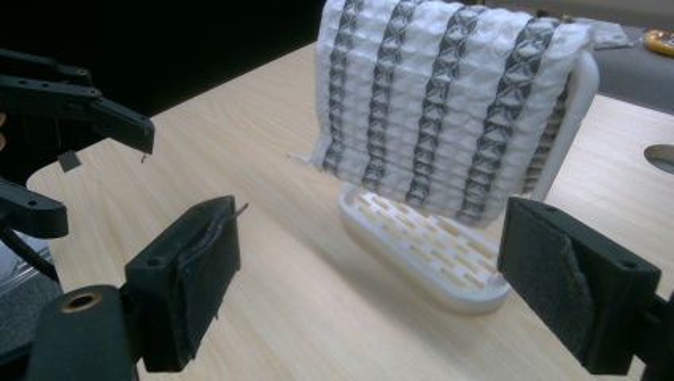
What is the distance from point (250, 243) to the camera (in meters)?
0.326

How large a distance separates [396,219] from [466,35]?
0.184m

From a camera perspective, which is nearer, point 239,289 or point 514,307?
point 514,307

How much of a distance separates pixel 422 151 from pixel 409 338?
0.138m

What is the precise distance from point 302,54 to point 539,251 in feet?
1.964

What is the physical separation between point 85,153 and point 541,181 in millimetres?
534

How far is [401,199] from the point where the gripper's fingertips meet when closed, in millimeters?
129

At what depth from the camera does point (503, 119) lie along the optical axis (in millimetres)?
158

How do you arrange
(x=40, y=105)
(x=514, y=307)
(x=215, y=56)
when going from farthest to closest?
(x=215, y=56), (x=514, y=307), (x=40, y=105)

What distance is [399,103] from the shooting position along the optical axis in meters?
0.194

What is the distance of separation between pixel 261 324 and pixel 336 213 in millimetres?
124

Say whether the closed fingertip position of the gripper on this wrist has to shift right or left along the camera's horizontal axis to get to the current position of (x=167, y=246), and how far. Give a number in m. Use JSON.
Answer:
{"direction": "left", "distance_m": 0.042}

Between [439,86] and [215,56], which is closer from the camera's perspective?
[439,86]

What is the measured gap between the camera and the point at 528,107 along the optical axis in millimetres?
150

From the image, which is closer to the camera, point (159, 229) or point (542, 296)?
point (542, 296)

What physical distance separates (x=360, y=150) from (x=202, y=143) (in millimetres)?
290

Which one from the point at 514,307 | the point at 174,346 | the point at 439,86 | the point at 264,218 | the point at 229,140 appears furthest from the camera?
the point at 229,140

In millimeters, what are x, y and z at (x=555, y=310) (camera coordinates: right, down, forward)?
(50, 27, 78)

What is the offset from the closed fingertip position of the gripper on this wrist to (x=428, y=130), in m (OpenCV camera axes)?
(0.042, -0.039, 0.078)

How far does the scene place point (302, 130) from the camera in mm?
447

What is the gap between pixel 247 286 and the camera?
0.295 meters

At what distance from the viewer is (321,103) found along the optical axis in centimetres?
23.7

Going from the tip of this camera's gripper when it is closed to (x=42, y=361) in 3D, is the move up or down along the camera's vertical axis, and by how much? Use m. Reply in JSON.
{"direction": "down", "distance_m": 0.017}

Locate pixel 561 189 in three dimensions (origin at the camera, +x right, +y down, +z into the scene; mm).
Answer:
(219, 0, 333)

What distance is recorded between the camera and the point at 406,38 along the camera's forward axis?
0.584 feet

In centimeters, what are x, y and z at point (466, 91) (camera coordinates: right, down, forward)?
(6.2, -4.7, 16.4)

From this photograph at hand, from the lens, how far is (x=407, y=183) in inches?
8.95
